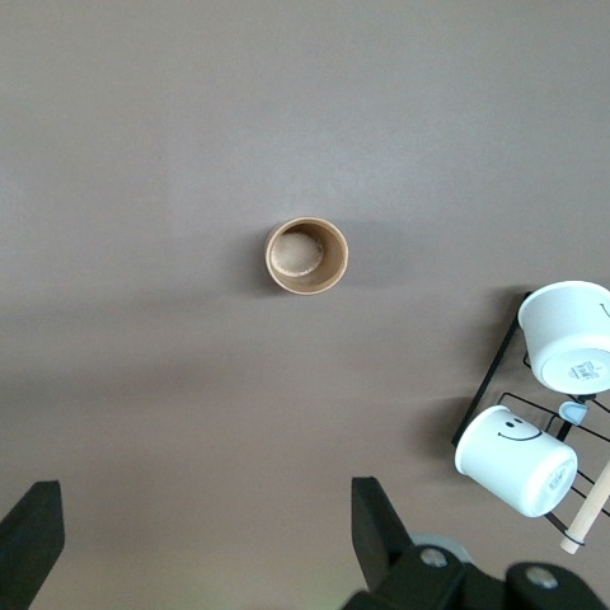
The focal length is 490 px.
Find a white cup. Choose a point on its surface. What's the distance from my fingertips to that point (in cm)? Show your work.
Where the fingertips would meet: pixel (209, 486), depth ≈ 16.4 cm
White cup: pixel (578, 348), depth ≈ 46.8 cm
Forward = object depth - fingertip depth = 46.8 - 16.4 = 30.4 cm
Right of the fingertips ≈ 33.4 cm
Down from the fingertips ≈ -2.0 cm
Total distance = sqrt(forward^2 + right^2 + down^2) = sqrt(30.4^2 + 33.4^2 + (-2.0)^2) = 45.2 cm
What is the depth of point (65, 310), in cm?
63.2
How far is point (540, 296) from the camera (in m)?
0.528
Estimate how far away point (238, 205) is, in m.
0.603
